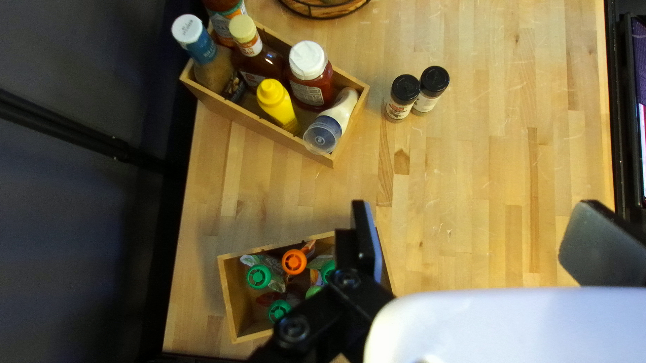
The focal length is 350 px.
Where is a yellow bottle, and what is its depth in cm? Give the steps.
Position in the image: (274, 101)
Endpoints: (270, 115), (290, 98)
Apparent size = √((290 - 270)² + (115 - 98)²) = 26 px
True size ≈ 4.0 cm
Depth = focal length · true size / apparent size = 350 · 4.0 / 26 = 53.8 cm
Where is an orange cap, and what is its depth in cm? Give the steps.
Position in the image: (294, 260)
Endpoints: (282, 262), (307, 262)
Apparent size = 307 - 282 = 25 px
True size ≈ 3.2 cm
Depth = focal length · true size / apparent size = 350 · 3.2 / 25 = 44.8 cm
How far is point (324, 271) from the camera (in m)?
0.473
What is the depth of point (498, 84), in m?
0.659
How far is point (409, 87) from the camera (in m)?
0.555
